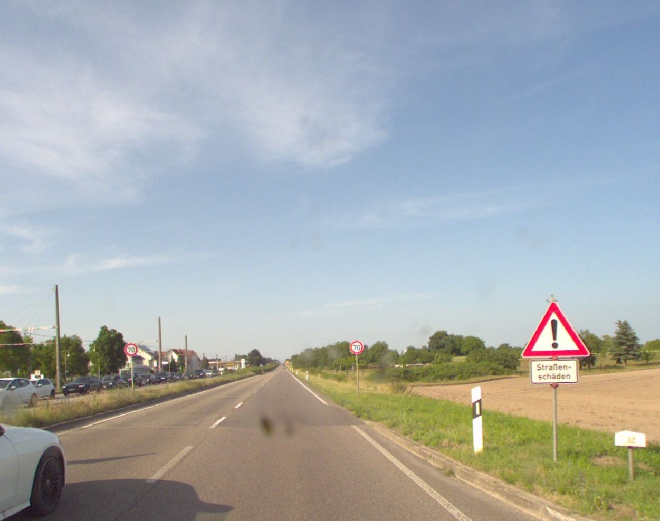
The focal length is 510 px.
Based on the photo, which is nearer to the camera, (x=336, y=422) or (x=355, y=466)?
(x=355, y=466)

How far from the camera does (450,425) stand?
11.2 m

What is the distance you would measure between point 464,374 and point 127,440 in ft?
192

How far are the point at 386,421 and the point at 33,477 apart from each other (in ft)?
28.5

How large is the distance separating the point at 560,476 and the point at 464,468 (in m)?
1.40

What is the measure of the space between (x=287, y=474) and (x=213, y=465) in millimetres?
1393

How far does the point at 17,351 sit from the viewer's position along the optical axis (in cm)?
6362

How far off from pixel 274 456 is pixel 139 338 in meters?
15.9

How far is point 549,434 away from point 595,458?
10.7ft

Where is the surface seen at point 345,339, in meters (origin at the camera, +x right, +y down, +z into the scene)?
(0.58, 3.50, 22.80)

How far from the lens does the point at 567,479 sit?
18.0 ft

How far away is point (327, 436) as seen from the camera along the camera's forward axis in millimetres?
10929

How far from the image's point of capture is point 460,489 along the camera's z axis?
610cm

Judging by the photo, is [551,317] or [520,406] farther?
[520,406]

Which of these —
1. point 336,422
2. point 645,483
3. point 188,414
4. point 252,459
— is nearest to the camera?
point 645,483

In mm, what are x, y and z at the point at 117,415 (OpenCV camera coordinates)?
(-7251, 5084, 16134)

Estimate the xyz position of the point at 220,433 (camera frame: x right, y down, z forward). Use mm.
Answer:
(-2614, 3970, 11383)

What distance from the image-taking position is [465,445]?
815 cm

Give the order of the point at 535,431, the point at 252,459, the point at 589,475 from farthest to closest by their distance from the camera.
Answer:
1. the point at 535,431
2. the point at 252,459
3. the point at 589,475

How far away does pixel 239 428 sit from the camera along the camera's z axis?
1200cm

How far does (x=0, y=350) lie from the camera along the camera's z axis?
62435 millimetres

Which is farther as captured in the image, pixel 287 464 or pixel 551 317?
pixel 287 464

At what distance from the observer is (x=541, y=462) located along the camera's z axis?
20.7 ft
